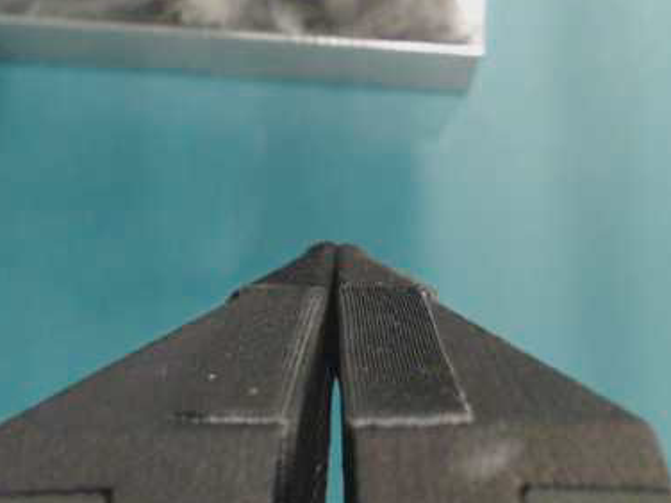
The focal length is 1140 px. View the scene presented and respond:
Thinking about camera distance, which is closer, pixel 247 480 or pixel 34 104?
pixel 247 480

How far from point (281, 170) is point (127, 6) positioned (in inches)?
2.45

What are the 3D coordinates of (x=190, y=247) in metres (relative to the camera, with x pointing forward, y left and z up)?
(0.315, 0.040, 0.001)

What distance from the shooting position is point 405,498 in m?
0.080

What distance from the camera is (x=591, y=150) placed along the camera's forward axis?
12.98 inches

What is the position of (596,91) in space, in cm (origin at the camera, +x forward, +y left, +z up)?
(33.7, -7.8, 4.8)

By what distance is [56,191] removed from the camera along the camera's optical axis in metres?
0.319

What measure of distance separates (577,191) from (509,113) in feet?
0.101

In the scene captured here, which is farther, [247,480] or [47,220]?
[47,220]

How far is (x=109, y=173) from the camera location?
32.1 centimetres

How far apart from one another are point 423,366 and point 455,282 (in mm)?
216

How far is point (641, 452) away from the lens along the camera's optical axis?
0.273 feet

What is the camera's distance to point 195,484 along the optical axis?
0.267ft

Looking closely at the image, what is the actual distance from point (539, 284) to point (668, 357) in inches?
1.58

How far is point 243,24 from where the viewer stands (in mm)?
315

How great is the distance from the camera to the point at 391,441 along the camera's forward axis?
85 mm

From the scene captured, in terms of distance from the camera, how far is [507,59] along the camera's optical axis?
1.112ft

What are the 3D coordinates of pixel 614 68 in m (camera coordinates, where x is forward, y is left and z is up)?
(0.339, -0.084, 0.055)

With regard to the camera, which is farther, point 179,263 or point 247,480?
point 179,263

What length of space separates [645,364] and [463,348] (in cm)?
21.8
